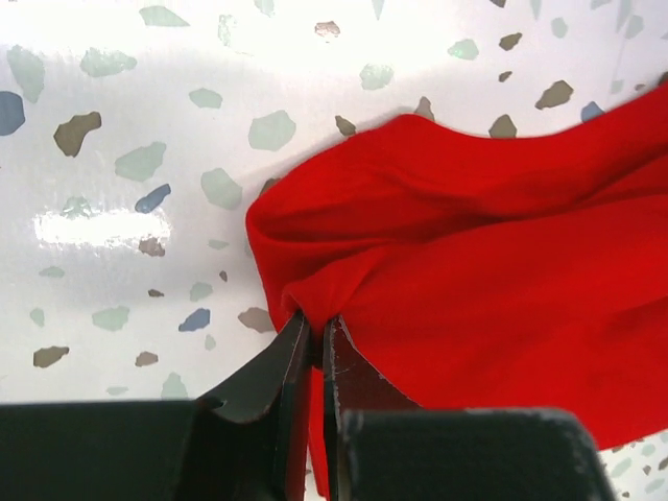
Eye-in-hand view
Is the red cloth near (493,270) on the gripper's right or left side?
right
How far is it, along the gripper's heading, from the fingertips to the red cloth? Use cm.
3.2
